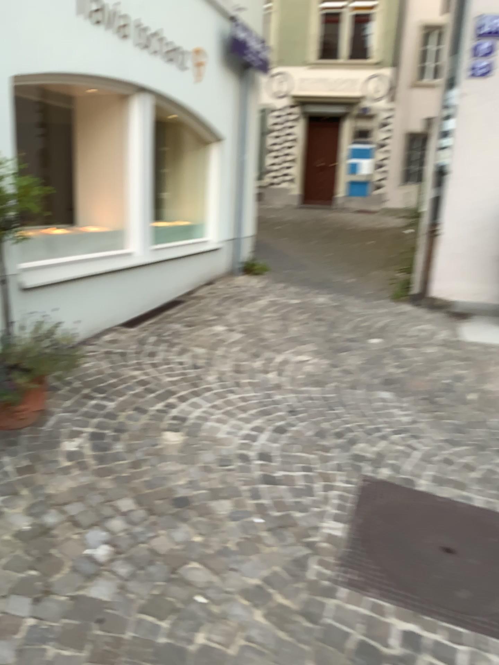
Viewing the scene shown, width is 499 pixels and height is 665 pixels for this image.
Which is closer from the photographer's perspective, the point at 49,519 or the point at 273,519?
the point at 49,519

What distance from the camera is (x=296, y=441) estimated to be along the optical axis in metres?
2.96

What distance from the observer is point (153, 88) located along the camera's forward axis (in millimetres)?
4422

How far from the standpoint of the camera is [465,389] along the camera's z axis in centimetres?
387

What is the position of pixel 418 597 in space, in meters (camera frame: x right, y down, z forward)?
(0.61, 0.97, 1.98)

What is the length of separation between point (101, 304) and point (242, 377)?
1290mm

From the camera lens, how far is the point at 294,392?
3.57 metres

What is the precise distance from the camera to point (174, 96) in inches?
188

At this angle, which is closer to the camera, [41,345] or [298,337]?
[41,345]

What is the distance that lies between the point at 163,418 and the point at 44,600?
134cm

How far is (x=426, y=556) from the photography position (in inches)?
86.8

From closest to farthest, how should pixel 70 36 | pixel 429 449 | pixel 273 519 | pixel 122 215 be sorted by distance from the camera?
1. pixel 273 519
2. pixel 429 449
3. pixel 70 36
4. pixel 122 215

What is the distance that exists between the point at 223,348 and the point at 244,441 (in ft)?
4.48

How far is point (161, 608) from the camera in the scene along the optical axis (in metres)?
1.81

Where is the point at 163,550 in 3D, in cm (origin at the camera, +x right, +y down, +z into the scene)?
(-33, 83, 207)

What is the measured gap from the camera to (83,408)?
3039 millimetres

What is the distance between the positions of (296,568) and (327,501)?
18.9 inches

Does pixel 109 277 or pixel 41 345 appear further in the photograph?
pixel 109 277

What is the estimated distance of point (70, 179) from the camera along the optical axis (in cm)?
469

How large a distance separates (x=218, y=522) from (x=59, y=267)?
2244mm

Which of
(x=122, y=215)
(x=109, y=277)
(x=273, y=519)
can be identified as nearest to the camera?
(x=273, y=519)

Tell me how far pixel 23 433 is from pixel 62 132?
2.71 meters

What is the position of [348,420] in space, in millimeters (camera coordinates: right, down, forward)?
(581, 537, 3262)
